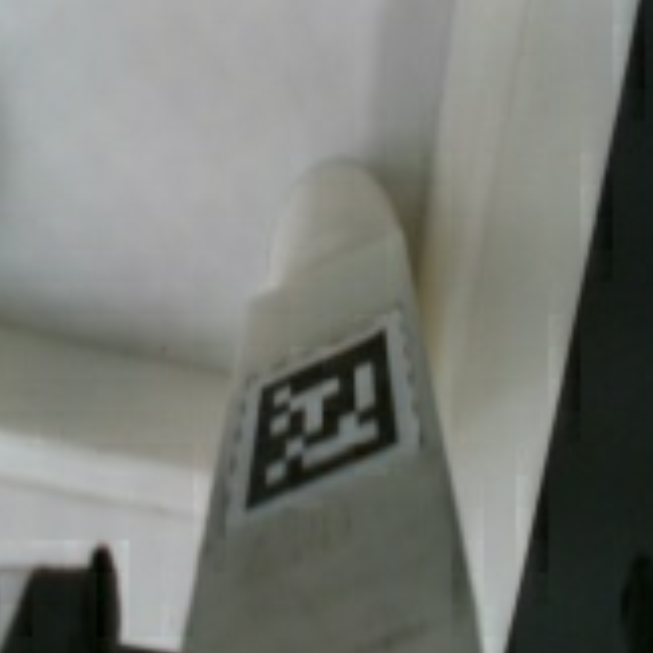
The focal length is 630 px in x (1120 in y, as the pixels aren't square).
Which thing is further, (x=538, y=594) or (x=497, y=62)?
(x=538, y=594)

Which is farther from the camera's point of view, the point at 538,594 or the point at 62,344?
the point at 538,594

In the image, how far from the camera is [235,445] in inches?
3.72

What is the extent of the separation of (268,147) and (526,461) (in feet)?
0.226

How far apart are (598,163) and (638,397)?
0.061 metres

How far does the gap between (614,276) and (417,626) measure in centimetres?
11.5

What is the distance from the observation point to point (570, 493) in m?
0.174

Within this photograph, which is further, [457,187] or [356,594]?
[457,187]

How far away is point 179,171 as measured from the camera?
14.4 centimetres

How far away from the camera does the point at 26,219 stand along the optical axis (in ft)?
0.475

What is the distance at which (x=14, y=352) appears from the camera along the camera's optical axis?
14.5 centimetres

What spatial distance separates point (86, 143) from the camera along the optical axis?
14.2cm

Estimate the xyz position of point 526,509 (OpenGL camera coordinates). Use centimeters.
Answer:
(4.4, -2.3, -14.1)

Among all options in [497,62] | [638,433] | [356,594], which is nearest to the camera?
[356,594]

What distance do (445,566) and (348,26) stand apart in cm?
8.7

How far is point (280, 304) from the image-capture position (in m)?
0.116

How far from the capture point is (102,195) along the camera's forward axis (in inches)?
5.69

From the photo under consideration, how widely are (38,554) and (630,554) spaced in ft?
0.499

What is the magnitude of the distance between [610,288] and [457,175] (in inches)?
2.25

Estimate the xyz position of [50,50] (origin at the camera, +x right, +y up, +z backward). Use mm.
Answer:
(-60, 34, -137)

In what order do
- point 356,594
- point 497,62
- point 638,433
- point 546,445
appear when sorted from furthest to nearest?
1. point 638,433
2. point 546,445
3. point 497,62
4. point 356,594

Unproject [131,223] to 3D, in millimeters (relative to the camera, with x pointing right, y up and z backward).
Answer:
(-45, 13, -147)

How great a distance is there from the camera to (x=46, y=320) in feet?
0.493
